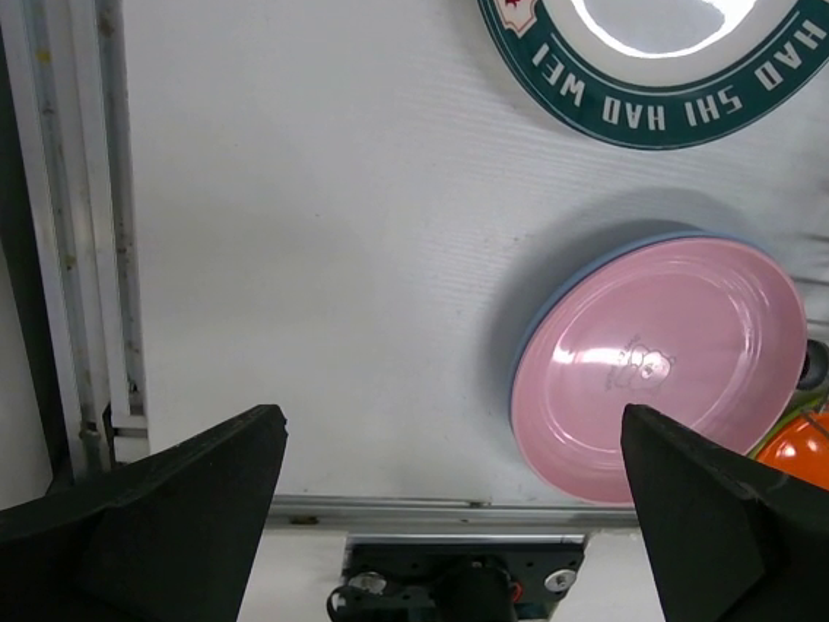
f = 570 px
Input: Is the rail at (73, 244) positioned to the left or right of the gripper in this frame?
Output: Left
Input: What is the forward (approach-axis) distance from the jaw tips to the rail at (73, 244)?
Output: 162 millimeters
